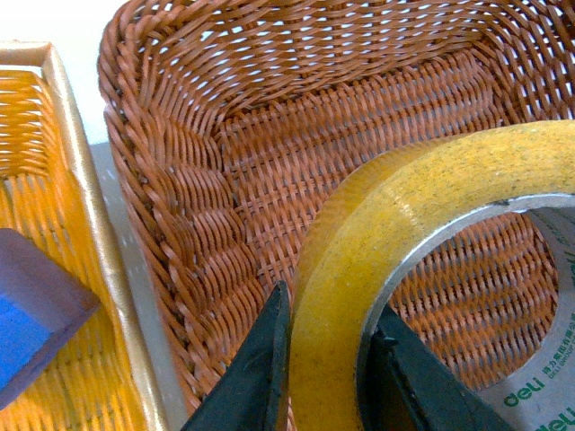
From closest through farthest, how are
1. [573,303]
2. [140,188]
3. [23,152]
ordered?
1. [573,303]
2. [140,188]
3. [23,152]

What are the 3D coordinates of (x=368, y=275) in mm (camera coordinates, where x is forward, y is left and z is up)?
(73, -17, -11)

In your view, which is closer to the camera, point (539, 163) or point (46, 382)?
point (539, 163)

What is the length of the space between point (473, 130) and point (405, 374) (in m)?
0.194

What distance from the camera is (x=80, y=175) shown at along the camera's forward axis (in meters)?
0.142

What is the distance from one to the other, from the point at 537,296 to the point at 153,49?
9.63 inches

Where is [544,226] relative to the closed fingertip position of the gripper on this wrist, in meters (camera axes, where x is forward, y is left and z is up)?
(0.012, -0.074, 0.019)

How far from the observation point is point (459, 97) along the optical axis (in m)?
0.216

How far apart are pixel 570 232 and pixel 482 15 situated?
6.09 inches

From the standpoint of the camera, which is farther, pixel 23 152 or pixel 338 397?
pixel 23 152

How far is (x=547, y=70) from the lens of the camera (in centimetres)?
19.6

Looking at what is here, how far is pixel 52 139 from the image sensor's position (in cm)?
16.5

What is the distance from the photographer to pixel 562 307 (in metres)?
0.117

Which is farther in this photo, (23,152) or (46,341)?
(23,152)

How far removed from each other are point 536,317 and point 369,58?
18.1cm

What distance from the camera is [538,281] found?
0.213 m

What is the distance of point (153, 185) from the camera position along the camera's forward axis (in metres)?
0.139

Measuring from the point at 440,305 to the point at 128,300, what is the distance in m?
0.166

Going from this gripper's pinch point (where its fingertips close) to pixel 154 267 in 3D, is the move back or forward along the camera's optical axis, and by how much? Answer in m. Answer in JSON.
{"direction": "forward", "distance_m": 0.035}

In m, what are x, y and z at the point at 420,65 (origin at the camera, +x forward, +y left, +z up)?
(0.216, -0.081, 0.094)

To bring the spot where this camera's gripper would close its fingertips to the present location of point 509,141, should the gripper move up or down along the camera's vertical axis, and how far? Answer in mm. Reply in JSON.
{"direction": "up", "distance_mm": 37}

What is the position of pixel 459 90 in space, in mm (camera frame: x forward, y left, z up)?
(216, -105, 79)

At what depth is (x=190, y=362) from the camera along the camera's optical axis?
13.6 centimetres

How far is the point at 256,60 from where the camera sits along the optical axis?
182 mm

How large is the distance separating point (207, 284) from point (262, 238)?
0.051 m

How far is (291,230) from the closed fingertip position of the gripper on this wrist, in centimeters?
10.0

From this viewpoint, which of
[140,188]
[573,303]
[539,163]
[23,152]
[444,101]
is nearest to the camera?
[539,163]
